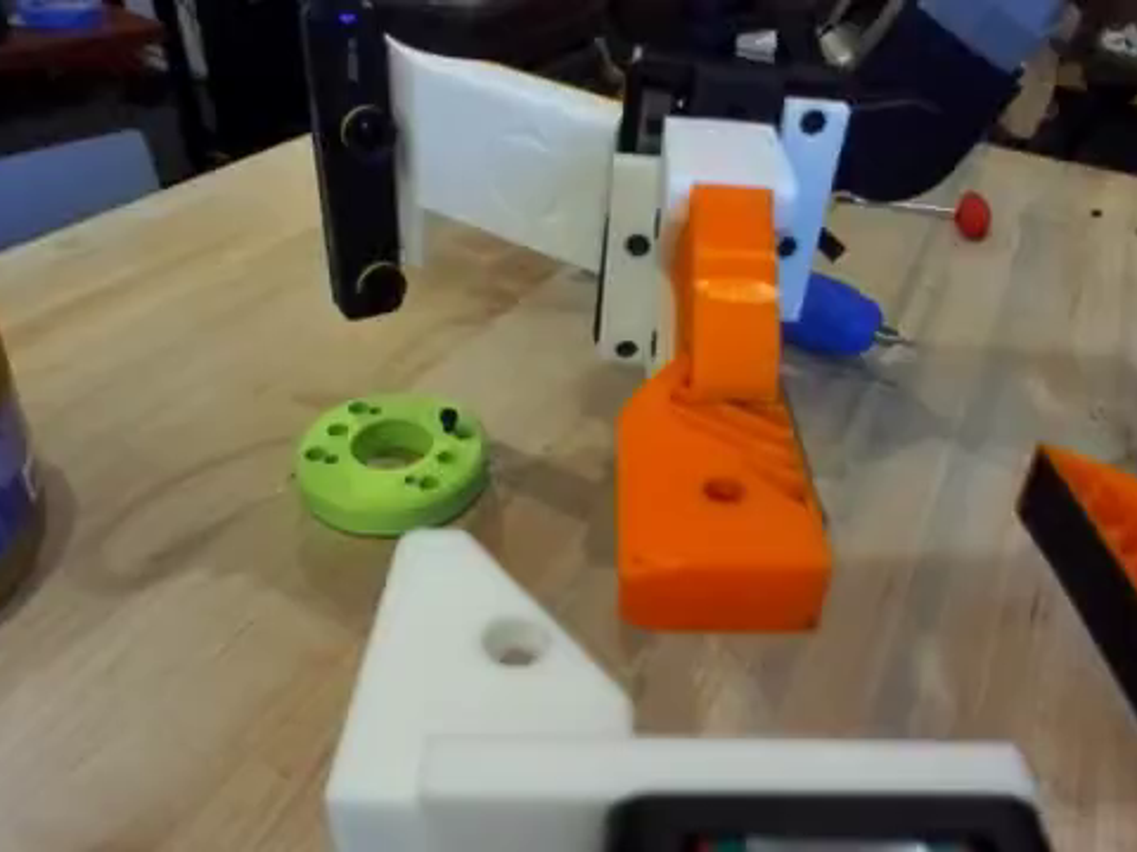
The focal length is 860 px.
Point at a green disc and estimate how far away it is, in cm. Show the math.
Pixel: (392, 457)
Endpoints: (297, 466), (486, 466)
Size in the image = 486 - 297 = 189 px
True size ≈ 8.6 cm
Depth = focal length * true size / size in the image = 860 * 8.6 / 189 = 39.1 cm
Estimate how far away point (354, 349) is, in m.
0.509
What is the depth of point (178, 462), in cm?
41.9
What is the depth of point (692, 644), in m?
0.355
